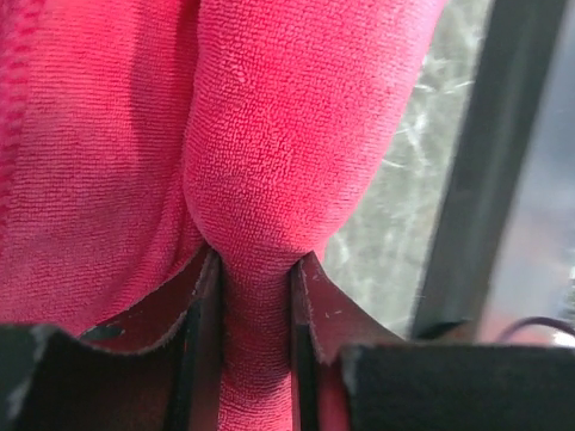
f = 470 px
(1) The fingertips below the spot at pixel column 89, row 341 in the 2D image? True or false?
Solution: False.
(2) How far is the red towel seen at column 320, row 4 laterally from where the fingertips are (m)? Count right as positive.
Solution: 0.015
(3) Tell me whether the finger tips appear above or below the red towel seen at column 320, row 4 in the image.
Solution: Below.
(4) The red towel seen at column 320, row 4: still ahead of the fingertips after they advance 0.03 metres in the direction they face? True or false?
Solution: False.
